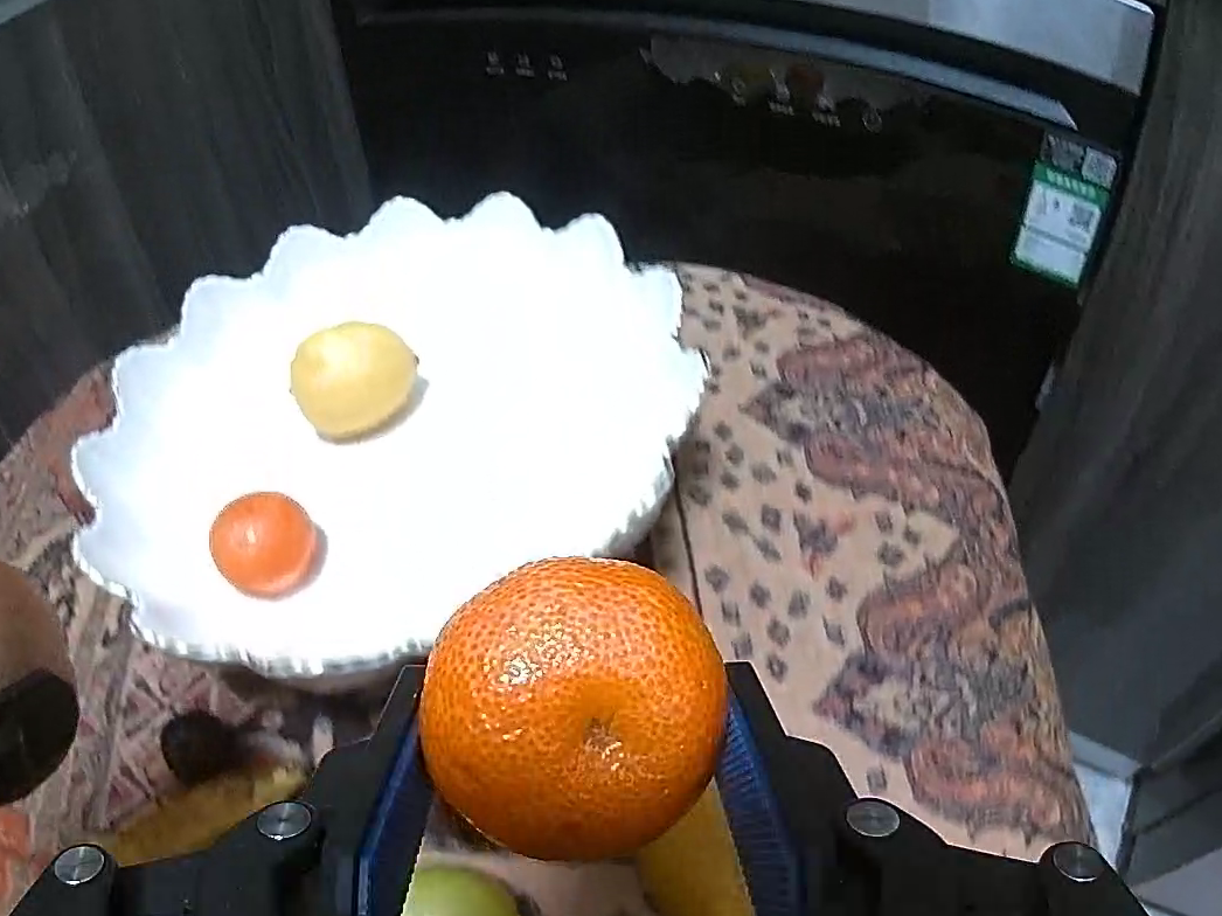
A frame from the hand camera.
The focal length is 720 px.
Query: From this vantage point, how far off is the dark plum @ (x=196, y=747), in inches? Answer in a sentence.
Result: The distance from the camera to the dark plum @ (x=196, y=747) is 9.3 in.
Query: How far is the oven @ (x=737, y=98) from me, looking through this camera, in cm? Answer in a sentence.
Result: The oven @ (x=737, y=98) lies at roughly 38.5 cm from the camera.
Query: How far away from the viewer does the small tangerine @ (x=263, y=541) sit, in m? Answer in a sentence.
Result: From the viewpoint of this photo, the small tangerine @ (x=263, y=541) is 0.271 m away.
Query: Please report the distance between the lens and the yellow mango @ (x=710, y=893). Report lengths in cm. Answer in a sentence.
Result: From the viewpoint of this photo, the yellow mango @ (x=710, y=893) is 18.0 cm away.
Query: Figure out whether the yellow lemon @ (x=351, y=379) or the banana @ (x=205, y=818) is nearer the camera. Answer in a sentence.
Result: The banana @ (x=205, y=818) and the yellow lemon @ (x=351, y=379) differ in depth, and the closer of them is the banana.
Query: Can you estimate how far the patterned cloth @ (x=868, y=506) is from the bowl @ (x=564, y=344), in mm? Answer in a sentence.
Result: Taking depth into account, the bowl @ (x=564, y=344) and the patterned cloth @ (x=868, y=506) are 166 mm apart.
